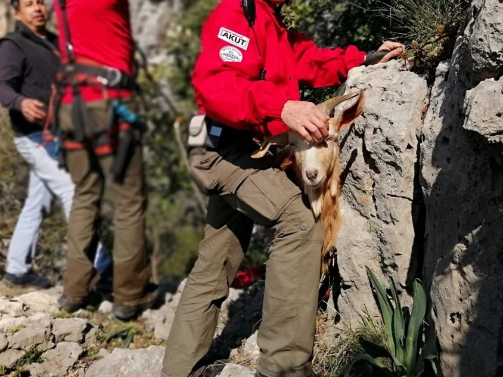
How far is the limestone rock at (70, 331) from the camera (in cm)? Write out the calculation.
Edge pixels: (52, 325), (90, 325)
Real size ~ 28.6 cm
Size in the image = 90 - 52 = 38 px
Focal length ~ 600 px
Depth = focal length * real size / size in the image = 600 * 28.6 / 38 = 451.6 cm
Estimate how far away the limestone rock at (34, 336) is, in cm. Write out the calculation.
Edge pixels: (7, 337), (53, 337)
Real size ~ 32.5 cm
Size in the image = 53 - 7 = 46 px
Depth = focal length * real size / size in the image = 600 * 32.5 / 46 = 423.9 cm
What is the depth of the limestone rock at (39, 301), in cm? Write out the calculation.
Edge pixels: (13, 298), (59, 292)
Real size ~ 38.3 cm
Size in the image = sqrt((59 - 13)**2 + (298 - 292)**2) = 46 px
Depth = focal length * real size / size in the image = 600 * 38.3 / 46 = 499.6 cm
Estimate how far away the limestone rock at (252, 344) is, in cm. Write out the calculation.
Edge pixels: (256, 329), (256, 359)
Real size ~ 19.8 cm
Size in the image = 359 - 329 = 30 px
Depth = focal length * real size / size in the image = 600 * 19.8 / 30 = 396.0 cm
